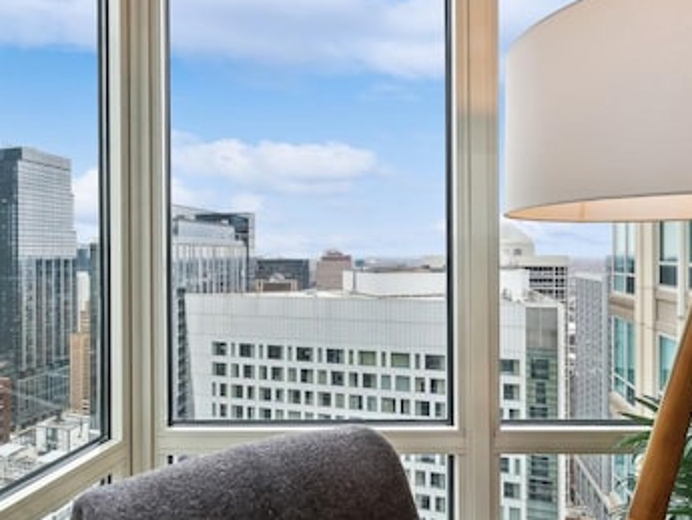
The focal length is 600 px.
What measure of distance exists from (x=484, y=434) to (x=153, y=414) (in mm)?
1014

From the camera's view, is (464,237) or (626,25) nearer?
(626,25)

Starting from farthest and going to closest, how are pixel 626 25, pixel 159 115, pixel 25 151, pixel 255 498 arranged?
1. pixel 159 115
2. pixel 25 151
3. pixel 255 498
4. pixel 626 25

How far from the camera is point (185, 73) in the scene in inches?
72.9

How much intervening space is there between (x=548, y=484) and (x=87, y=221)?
5.33ft

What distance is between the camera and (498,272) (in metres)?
1.91

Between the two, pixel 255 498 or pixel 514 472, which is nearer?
pixel 255 498

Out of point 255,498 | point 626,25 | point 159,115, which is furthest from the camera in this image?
point 159,115

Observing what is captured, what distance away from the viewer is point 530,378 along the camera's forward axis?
1968 millimetres

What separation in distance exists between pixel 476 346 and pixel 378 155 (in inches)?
26.1

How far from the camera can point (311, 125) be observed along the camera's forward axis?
1895 mm

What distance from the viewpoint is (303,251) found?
1.92 metres

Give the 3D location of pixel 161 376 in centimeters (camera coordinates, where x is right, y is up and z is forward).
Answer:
(-58, -36, 183)

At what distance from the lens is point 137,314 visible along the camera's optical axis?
1775 millimetres

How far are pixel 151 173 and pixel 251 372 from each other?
2.29ft

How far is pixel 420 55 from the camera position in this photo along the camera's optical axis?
1915mm

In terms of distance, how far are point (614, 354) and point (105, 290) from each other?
159 centimetres

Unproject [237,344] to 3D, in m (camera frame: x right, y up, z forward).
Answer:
(-0.35, -0.27, 1.91)

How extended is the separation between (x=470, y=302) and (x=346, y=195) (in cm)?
50

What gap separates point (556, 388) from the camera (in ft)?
6.49

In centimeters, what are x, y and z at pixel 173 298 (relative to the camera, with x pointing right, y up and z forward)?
(-56, -12, 189)

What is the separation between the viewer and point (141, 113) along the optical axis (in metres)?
1.76
